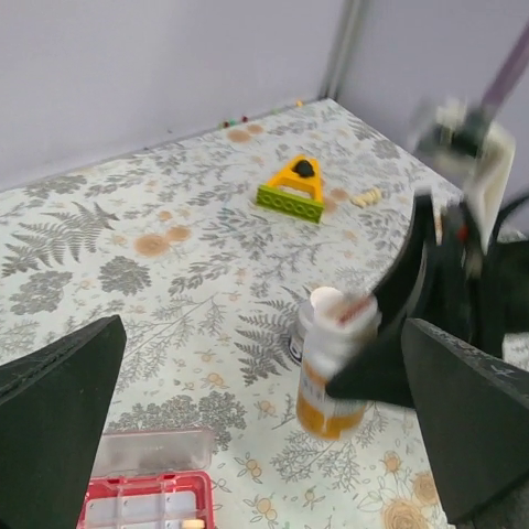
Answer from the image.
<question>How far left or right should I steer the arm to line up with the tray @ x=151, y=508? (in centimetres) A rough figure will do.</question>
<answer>9 centimetres left</answer>
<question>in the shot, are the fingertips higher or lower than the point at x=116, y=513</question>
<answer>Higher</answer>
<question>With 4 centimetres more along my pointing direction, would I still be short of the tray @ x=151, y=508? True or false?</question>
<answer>False</answer>
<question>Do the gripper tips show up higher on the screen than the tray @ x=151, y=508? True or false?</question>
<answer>True</answer>
